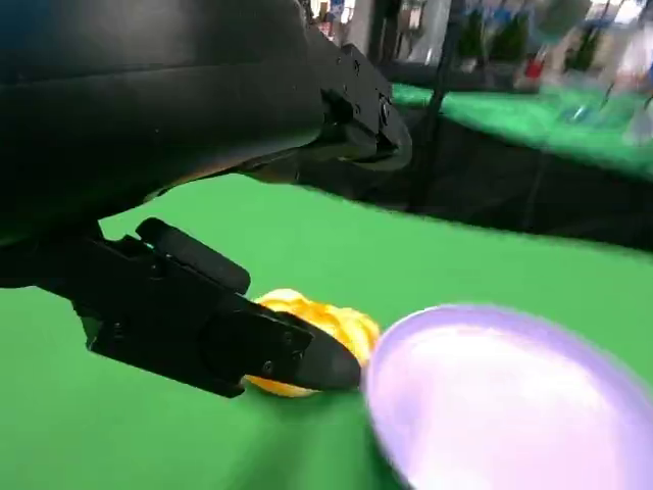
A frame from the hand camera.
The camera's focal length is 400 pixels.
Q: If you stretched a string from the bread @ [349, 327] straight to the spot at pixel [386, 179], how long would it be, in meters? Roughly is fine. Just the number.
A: 0.59
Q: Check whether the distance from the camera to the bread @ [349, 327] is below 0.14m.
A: no
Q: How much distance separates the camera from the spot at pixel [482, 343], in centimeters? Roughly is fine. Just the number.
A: 32
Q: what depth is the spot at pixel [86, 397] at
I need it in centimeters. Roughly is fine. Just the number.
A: 26
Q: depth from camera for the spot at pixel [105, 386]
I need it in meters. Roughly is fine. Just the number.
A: 0.27
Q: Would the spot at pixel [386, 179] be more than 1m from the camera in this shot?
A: no
